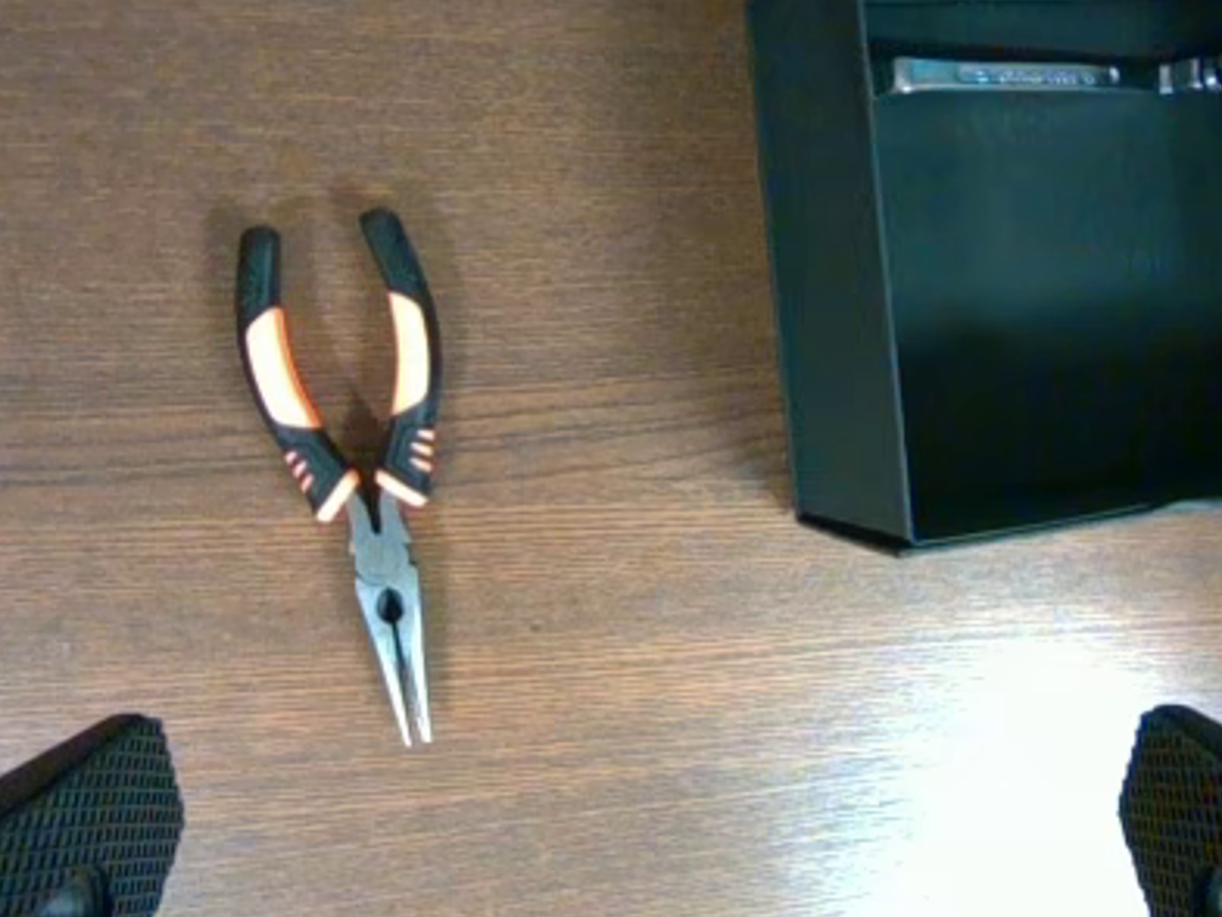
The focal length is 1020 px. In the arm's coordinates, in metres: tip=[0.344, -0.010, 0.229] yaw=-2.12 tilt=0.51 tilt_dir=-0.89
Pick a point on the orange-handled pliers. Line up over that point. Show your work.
Orange-handled pliers: pixel (338, 494)
Going straight down, the gripper lands at: (518, 528)
Gap right in the picture ≈ -0.055 m
Gap up in the picture ≈ 0.011 m
Picture right, in the arm's axes = (cos(yaw), sin(yaw)) = (cos(-2.12), sin(-2.12)) = (-0.522, -0.853)
Picture up, in the arm's axes = (-sin(yaw), cos(yaw)) = (0.853, -0.522)
Move = gap right × picture right + gap up × picture up = -0.055 × (-0.522, -0.853) + 0.011 × (0.853, -0.522) = (0.038, 0.041) m
Target = tip + move = (0.344, -0.010) + (0.038, 0.041) = (0.382, 0.031) m
Length of the move = √(0.038² + 0.041²) = 0.056 m
Lined up to begin with (within 0.02 m)? 0.056 ≥ 0.02, so no
